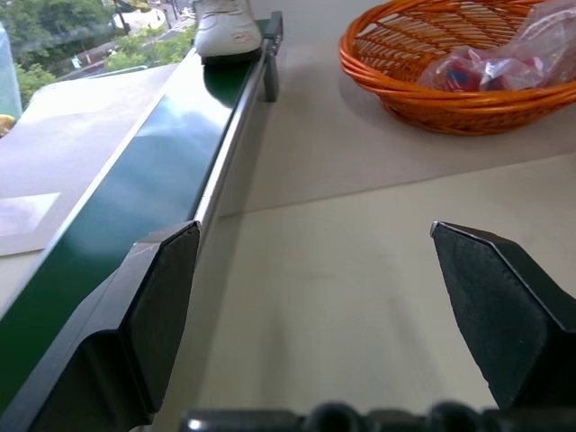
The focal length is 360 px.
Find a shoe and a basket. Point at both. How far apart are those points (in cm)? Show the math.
Shoe: at (229, 38), depth ≈ 35.6 cm
Basket: at (391, 44), depth ≈ 43.3 cm
Difference in the image plane ≈ 18.9 cm
Depth difference = 43.3 − 35.6 = 7.7 cm
Distance = √(difference in the image plane² + depth difference²) = √(18.9² + 7.7²) = 20.4 cm
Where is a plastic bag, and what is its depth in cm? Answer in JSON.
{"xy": [538, 58], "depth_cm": 31.1}
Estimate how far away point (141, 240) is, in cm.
8.3
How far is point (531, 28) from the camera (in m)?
0.327
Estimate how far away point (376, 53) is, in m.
0.425
